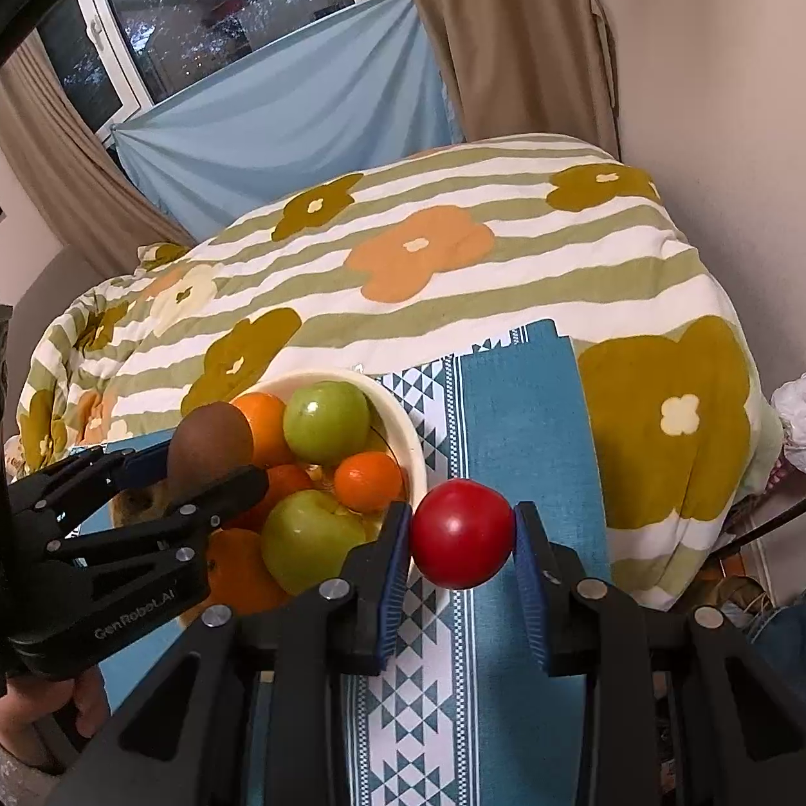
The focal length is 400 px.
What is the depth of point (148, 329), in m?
0.852
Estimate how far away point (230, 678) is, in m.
0.052
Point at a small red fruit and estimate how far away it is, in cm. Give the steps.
Location: (463, 525)
Opposite edges: (415, 512), (507, 558)
Apparent size = √((507 - 415)² + (558 - 512)²) = 103 px
Physical size ≈ 3.0 cm
Distance = focal length · physical size / apparent size = 400 · 3.0 / 103 = 11.7 cm
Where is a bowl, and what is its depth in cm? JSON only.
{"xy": [399, 431], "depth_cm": 21.5}
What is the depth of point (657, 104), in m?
0.643
